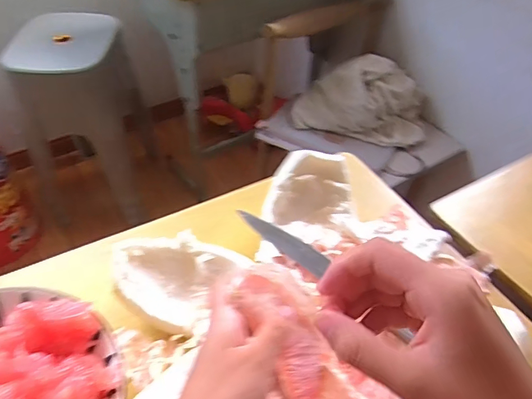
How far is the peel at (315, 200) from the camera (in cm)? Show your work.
Endpoints: (261, 216), (356, 217)
Real size ≈ 9.9 cm
Apparent size = √((356 - 261)² + (217 - 216)²) = 95 px
Focal length ≈ 430 px
Distance from the camera = focal length · real size / apparent size = 430 · 9.9 / 95 = 44.8 cm
